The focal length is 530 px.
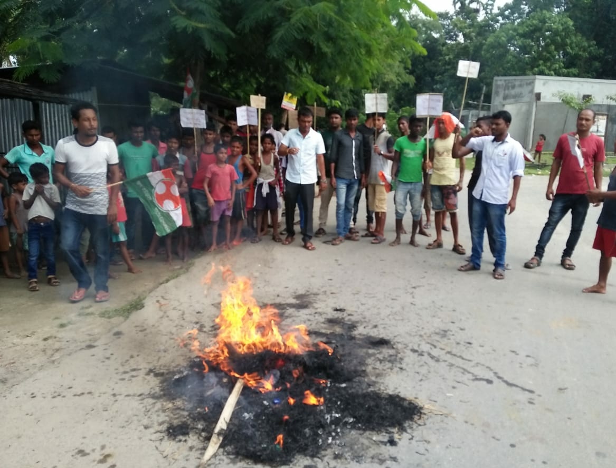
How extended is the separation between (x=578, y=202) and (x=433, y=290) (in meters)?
2.34

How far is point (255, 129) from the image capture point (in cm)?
998

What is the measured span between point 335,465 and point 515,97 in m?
29.7

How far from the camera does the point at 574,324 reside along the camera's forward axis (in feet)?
16.2

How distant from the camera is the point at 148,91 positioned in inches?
539

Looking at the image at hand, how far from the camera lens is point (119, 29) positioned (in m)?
7.34

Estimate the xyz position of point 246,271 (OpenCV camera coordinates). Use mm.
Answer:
(-770, 474, 6645)

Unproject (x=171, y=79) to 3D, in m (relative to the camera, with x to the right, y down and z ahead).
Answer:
(-2.50, -2.84, 9.80)

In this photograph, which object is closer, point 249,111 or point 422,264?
point 422,264

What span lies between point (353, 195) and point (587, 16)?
97.8 feet

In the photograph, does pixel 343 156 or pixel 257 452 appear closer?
pixel 257 452

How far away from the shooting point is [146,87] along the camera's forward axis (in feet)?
41.7

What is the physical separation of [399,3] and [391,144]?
2052mm

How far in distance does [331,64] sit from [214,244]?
11.1ft

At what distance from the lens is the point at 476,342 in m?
4.53

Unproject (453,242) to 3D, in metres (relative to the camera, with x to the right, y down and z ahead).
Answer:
(2.18, 0.14, 8.02)

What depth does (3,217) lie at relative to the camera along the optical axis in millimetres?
6324

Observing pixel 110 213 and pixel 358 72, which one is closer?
pixel 110 213

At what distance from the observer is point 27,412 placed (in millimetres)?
3482

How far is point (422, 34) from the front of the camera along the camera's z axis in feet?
101

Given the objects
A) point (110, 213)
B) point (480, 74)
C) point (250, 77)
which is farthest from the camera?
point (480, 74)

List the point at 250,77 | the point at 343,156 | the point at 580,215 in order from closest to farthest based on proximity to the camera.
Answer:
1. the point at 580,215
2. the point at 343,156
3. the point at 250,77

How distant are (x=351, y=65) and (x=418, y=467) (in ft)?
23.0
